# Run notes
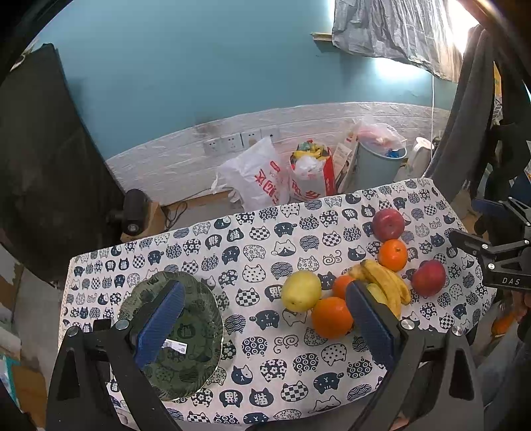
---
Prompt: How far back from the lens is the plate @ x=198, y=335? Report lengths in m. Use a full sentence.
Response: The distance from the camera to the plate @ x=198, y=335 comes out to 0.314 metres.

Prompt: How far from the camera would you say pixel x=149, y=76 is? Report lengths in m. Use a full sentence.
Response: Looking through the camera, pixel x=149, y=76 is about 0.522 metres away.

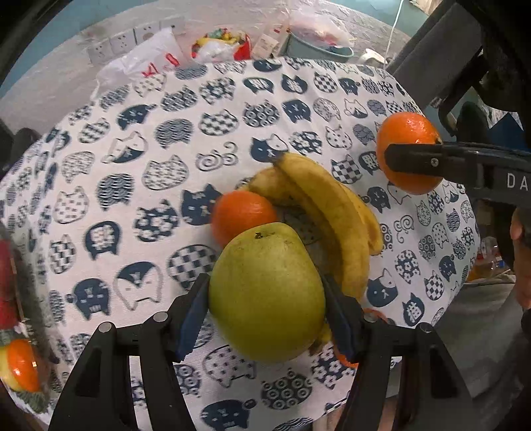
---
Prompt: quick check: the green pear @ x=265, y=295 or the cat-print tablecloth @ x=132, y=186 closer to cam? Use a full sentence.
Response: Between the cat-print tablecloth @ x=132, y=186 and the green pear @ x=265, y=295, the nearer to the camera turns out to be the green pear.

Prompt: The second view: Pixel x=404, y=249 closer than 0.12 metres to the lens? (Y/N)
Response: N

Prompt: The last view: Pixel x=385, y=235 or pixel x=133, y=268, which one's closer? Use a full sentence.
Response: Of pixel x=133, y=268 and pixel x=385, y=235, the camera is closer to pixel x=133, y=268.

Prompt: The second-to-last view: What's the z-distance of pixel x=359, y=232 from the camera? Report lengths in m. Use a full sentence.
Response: Seen from the camera, pixel x=359, y=232 lies at a depth of 0.404 metres.

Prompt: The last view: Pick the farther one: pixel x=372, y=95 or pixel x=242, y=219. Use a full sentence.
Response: Depth comparison of pixel x=372, y=95 and pixel x=242, y=219: the farther is pixel x=372, y=95.

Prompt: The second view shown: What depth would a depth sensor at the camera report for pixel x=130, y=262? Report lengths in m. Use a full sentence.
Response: The z-distance from the camera to pixel x=130, y=262 is 0.138 metres.

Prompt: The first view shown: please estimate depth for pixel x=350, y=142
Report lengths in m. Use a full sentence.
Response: Pixel x=350, y=142 appears at a camera distance of 0.802 metres.

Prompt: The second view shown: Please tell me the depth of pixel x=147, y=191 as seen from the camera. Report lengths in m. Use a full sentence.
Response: The camera is separated from pixel x=147, y=191 by 0.158 metres.

